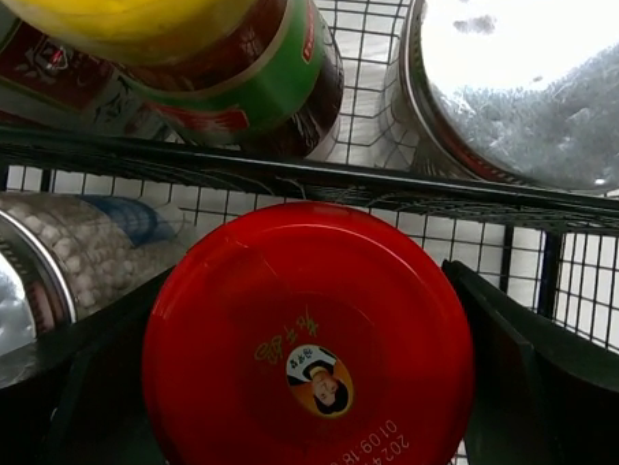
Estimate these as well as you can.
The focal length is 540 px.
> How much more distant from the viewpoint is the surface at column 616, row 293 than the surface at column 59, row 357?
18.7 centimeters.
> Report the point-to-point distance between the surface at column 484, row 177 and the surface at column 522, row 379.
3.8 centimeters.
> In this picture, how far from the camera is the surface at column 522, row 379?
7.9 centimeters.
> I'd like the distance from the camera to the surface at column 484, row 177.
9.9 centimeters.
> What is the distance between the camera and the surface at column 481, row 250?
27.0 centimeters.
